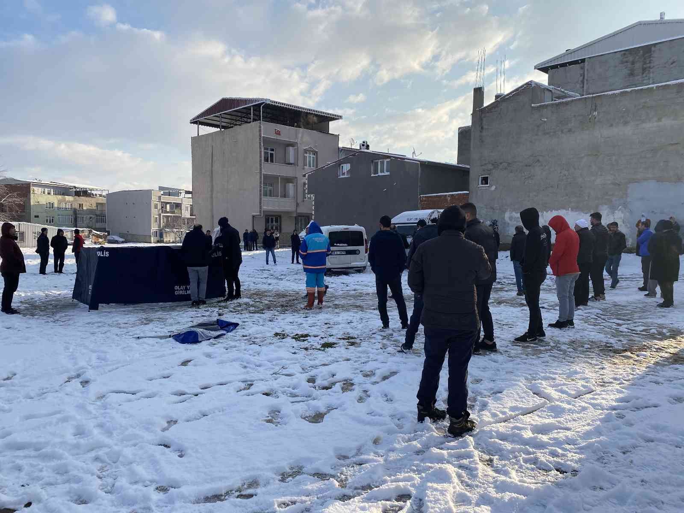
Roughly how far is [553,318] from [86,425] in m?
7.78

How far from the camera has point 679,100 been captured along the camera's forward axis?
18641 mm

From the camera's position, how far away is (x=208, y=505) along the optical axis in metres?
2.77

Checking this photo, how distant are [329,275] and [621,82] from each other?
68.1 feet

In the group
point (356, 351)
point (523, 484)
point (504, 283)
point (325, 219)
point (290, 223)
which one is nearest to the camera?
point (523, 484)

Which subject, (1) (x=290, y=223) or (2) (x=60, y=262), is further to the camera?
(1) (x=290, y=223)

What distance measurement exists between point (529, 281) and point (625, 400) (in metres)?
2.46

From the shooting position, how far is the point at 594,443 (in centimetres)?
346

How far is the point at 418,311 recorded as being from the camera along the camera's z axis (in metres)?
6.07

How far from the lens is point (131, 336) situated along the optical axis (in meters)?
7.13

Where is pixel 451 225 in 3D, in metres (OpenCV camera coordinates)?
(0.96, -0.27, 3.80)

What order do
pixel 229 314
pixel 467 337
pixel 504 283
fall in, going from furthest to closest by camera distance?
pixel 504 283, pixel 229 314, pixel 467 337

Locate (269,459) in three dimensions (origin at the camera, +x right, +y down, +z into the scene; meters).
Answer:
(-0.55, 1.55, 3.32)

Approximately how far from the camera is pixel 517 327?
299 inches

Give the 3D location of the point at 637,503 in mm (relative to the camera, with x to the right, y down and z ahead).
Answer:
(1840, 1537, 2705)

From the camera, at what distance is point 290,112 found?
42.6 meters

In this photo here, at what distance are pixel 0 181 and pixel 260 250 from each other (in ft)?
199

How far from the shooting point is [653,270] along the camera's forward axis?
934cm

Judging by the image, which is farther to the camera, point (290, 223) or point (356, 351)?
point (290, 223)

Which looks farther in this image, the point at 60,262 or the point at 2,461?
the point at 60,262

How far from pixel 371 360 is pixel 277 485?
289 cm

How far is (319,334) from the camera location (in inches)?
285

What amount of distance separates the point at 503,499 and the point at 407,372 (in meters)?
2.45
